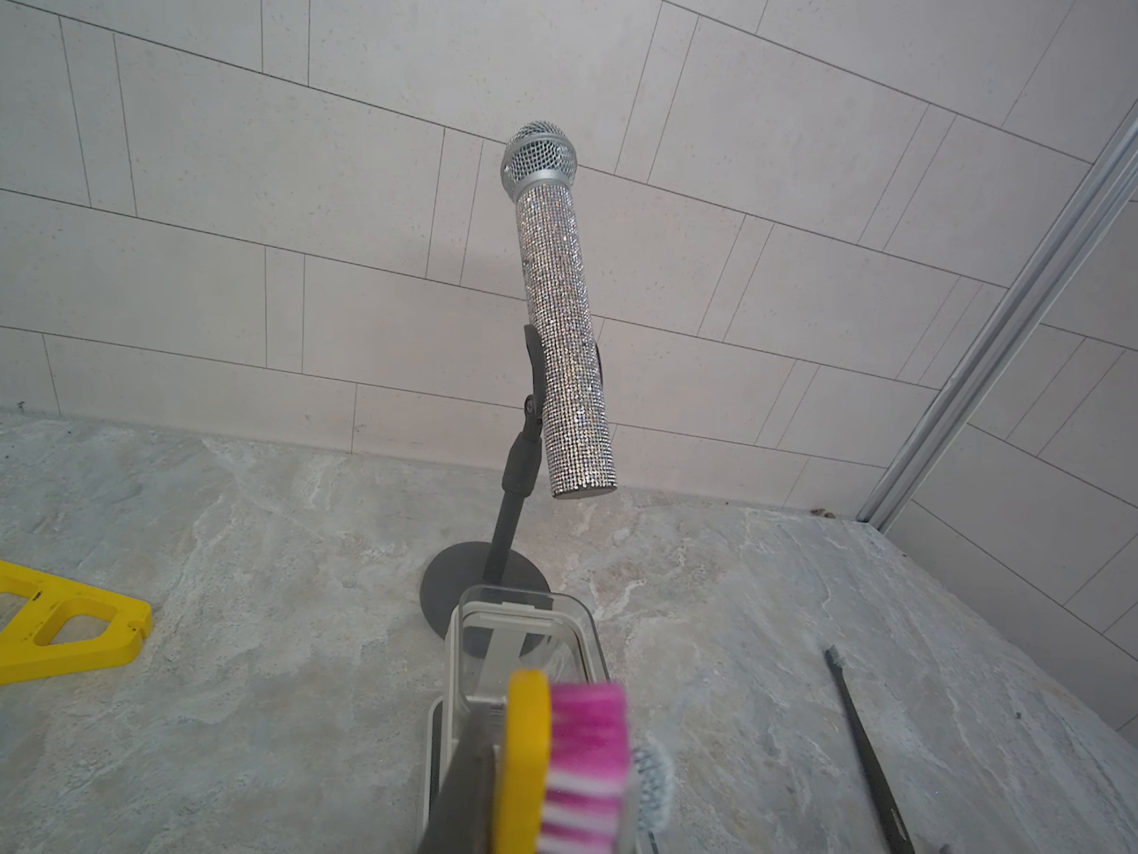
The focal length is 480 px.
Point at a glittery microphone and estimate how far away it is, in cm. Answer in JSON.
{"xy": [538, 158], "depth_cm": 29.5}
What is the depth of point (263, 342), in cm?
50.0
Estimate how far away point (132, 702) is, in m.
0.278
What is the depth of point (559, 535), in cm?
50.1
